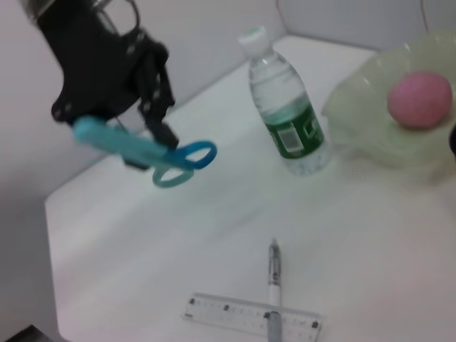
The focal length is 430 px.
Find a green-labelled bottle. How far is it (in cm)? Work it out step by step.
Position in the image: (285, 115)
Edges: (248, 32), (317, 170)
Size in the image = sqrt((317 - 248)^2 + (170 - 32)^2) = 154 px
Physical size ≈ 18.3 cm
Depth = focal length * physical size / size in the image = 430 * 18.3 / 154 = 51.1 cm
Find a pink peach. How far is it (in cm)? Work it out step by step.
Position in the image: (420, 98)
Edges: (420, 72), (420, 128)
Size in the image = 128 - 72 = 56 px
Physical size ≈ 6.2 cm
Depth = focal length * physical size / size in the image = 430 * 6.2 / 56 = 47.6 cm
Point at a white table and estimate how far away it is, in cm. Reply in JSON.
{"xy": [214, 236], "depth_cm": 52.2}
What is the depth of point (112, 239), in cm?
61.7
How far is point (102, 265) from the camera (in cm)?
58.1
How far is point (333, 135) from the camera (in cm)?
48.3
